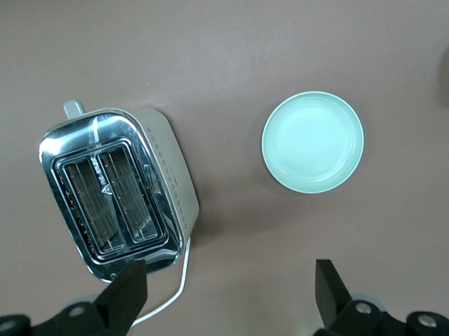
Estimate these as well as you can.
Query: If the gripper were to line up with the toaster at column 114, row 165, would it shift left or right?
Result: left
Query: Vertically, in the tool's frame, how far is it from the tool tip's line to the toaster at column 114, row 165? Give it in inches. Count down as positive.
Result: -0.9
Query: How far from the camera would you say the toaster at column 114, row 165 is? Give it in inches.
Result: 17.0
